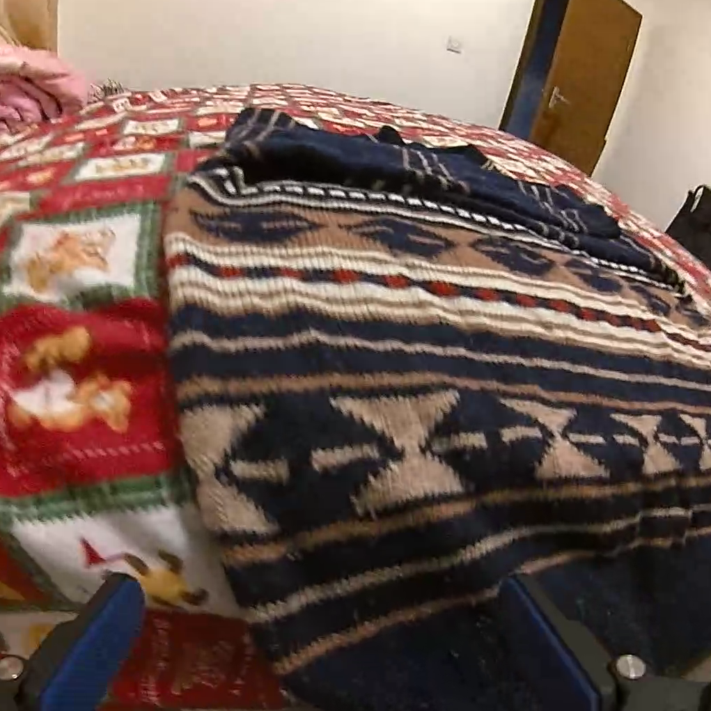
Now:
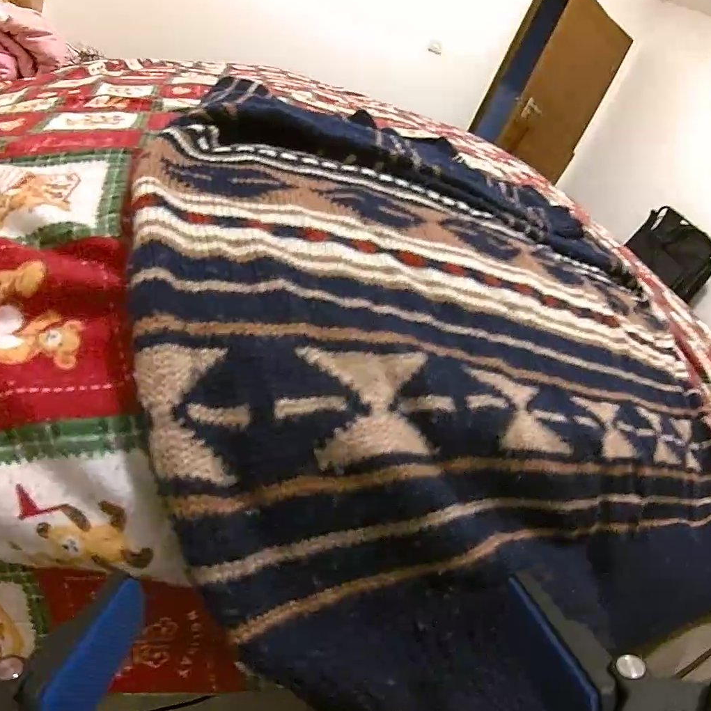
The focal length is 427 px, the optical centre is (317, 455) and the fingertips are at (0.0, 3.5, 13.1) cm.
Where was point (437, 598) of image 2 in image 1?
[471, 628]
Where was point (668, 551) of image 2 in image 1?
out of view
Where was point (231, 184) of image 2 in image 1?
[260, 229]
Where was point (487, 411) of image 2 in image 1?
[522, 442]
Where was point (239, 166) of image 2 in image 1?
[267, 209]
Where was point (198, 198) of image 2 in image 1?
[228, 249]
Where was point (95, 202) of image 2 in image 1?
[131, 259]
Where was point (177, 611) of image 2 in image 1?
[230, 637]
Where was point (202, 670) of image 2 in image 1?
[252, 690]
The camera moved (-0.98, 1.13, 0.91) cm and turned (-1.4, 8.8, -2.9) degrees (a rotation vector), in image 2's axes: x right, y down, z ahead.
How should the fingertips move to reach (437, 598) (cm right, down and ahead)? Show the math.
Match in image 1: (471, 628)
Lens distortion: too large to triangulate
Depth ≈ 13.1 cm
Right of the camera ≈ 3.9 cm
Down from the camera ≈ 4.7 cm
From the fingertips = (right, down, depth) - fingertips = (3.9, 4.7, 13.1) - (0.0, 3.5, 13.1) = (3.9, 1.2, 0.0) cm
If I closed now, would that point be between the fingertips? maybe
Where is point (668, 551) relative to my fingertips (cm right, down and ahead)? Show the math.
Match in image 1: out of view, so can't triangulate
Depth ≈ 20.2 cm
Right of the camera ≈ 22.8 cm
Down from the camera ≈ 6.2 cm
From the fingertips = (right, down, depth) - fingertips = (22.8, 6.2, 20.2) - (0.0, 3.5, 13.1) = (22.8, 2.7, 7.1) cm
If I closed now, would that point be between the fingertips? no
